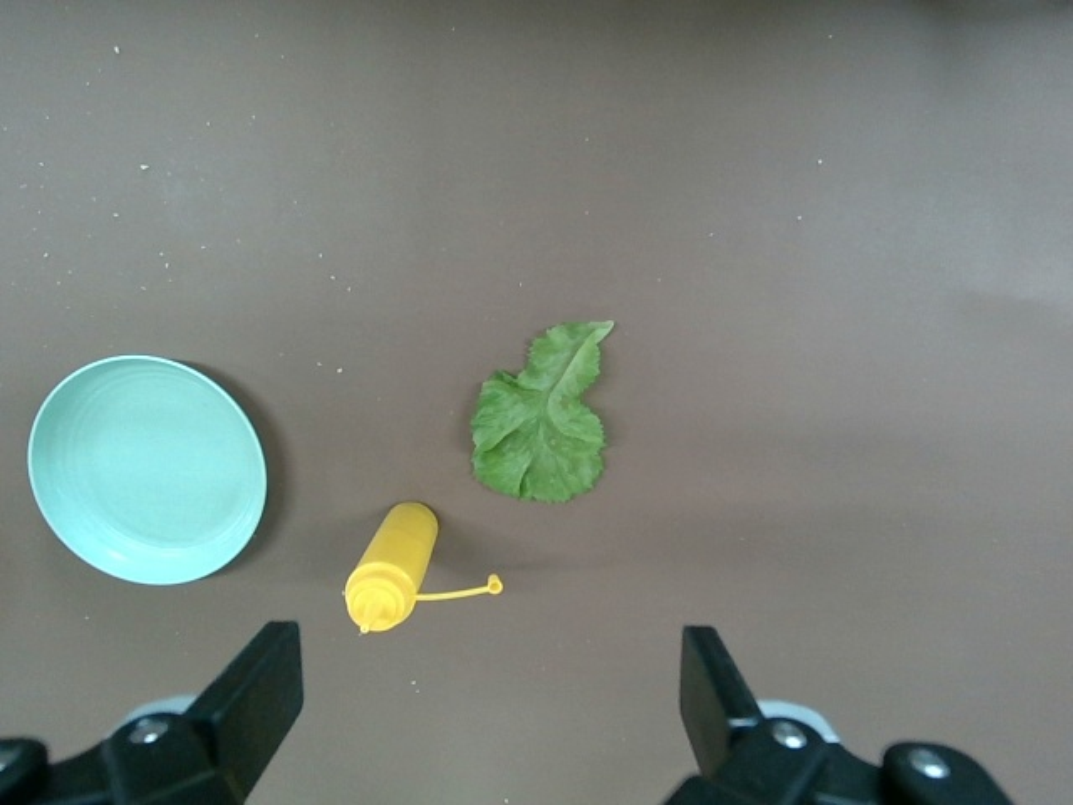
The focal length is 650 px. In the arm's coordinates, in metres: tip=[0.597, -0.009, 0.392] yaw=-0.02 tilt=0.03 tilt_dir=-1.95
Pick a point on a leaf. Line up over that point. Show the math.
Leaf: at (539, 436)
Going straight down, the gripper lands at: (528, 411)
Gap right in the image: about 0.008 m
Gap up in the image: about -0.023 m
Image right, in the arm's axes = (cos(yaw), sin(yaw)) = (cos(-0.02), sin(-0.02)) = (1.000, -0.020)
Image up, in the arm's axes = (-sin(yaw), cos(yaw)) = (0.020, 1.000)
Move = gap right * image right + gap up * image up = 0.008 * (1.000, -0.020) + (-0.023) * (0.020, 1.000) = (0.008, -0.023) m
Goal = tip + move = (0.597, -0.009) + (0.008, -0.023) = (0.605, -0.032) m
Length of the move = sqrt(0.008^2 + (-0.023)^2) = 0.024 m
Already lined up (within 0.02 m)? 0.024 >= 0.02, so no
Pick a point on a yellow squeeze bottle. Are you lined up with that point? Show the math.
Yellow squeeze bottle: at (381, 594)
Going straight down, the gripper lands at: (528, 411)
Gap right in the image: about -0.095 m
Gap up in the image: about -0.099 m
Image right, in the arm's axes = (cos(yaw), sin(yaw)) = (cos(-0.02), sin(-0.02)) = (1.000, -0.020)
Image up, in the arm's axes = (-sin(yaw), cos(yaw)) = (0.020, 1.000)
Move = gap right * image right + gap up * image up = -0.095 * (1.000, -0.020) + (-0.099) * (0.020, 1.000) = (-0.097, -0.097) m
Goal = tip + move = (0.597, -0.009) + (-0.097, -0.097) = (0.500, -0.106) m
Length of the move = sqrt((-0.097)^2 + (-0.097)^2) = 0.137 m
Lined up (within 0.02 m)? 0.137 >= 0.02, so no
